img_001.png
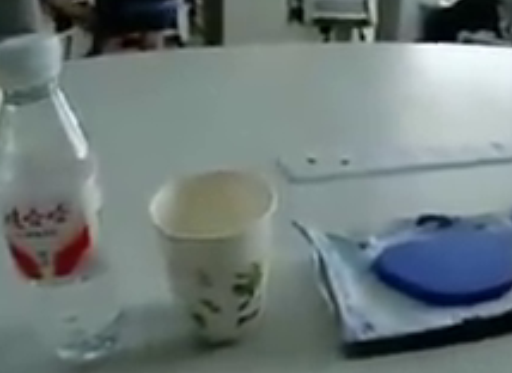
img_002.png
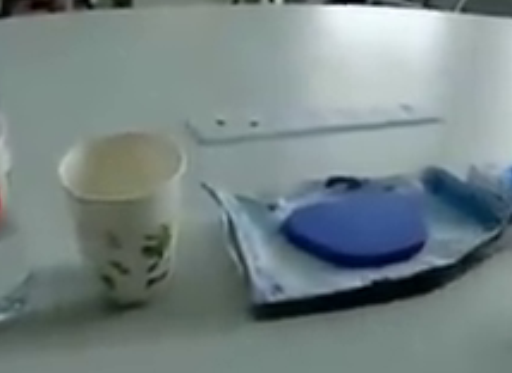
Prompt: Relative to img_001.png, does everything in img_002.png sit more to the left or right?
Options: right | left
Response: left

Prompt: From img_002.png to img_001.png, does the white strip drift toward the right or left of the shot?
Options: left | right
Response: right

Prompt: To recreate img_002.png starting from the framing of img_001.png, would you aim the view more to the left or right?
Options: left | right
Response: right

